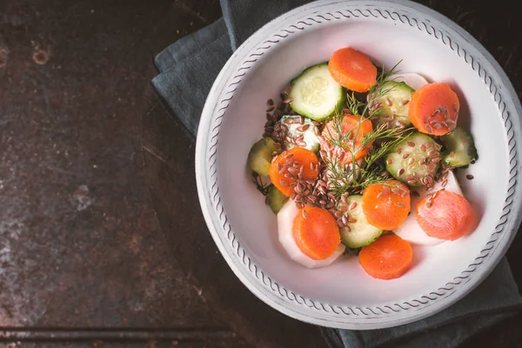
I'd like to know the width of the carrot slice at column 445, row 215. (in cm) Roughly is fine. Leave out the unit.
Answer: 4
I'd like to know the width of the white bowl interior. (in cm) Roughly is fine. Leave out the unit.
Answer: 20
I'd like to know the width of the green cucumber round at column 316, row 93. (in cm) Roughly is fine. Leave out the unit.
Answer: 4
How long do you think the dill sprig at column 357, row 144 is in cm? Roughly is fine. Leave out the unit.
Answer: 10
